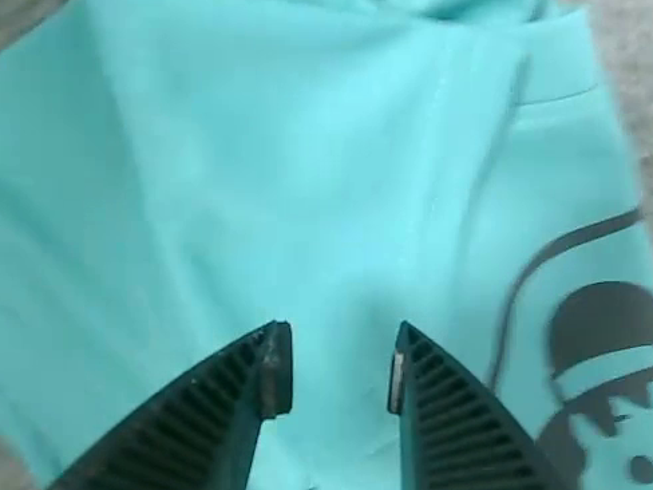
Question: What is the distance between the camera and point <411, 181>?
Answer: 17.0 cm

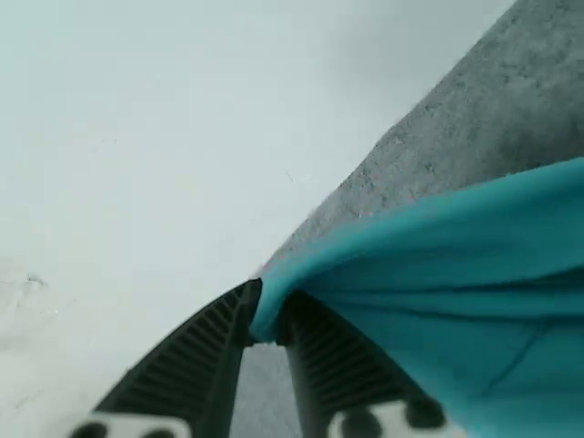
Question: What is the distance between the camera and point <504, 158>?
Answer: 19.9 cm

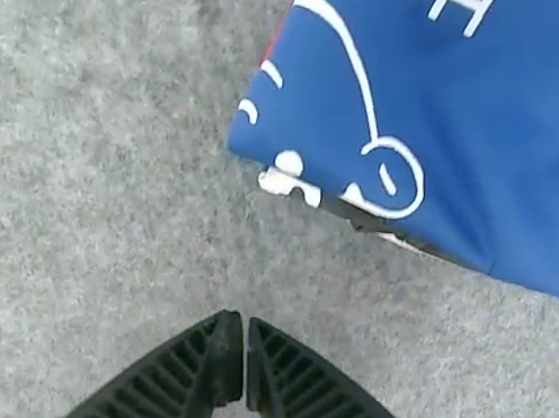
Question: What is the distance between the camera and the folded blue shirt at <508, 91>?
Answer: 19.4 cm

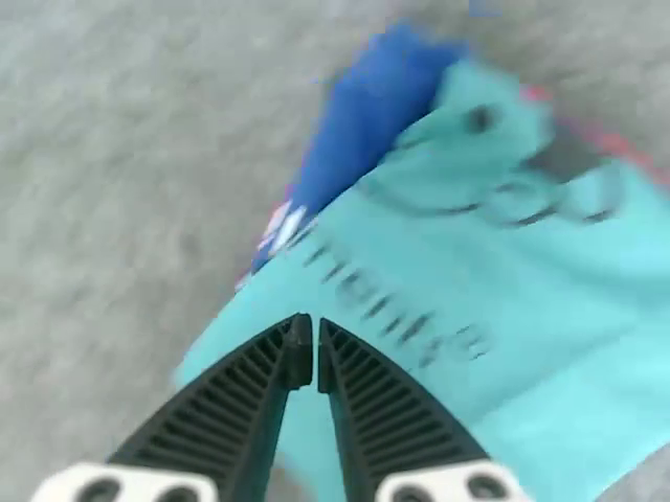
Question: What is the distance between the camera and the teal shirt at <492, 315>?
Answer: 17.6 cm

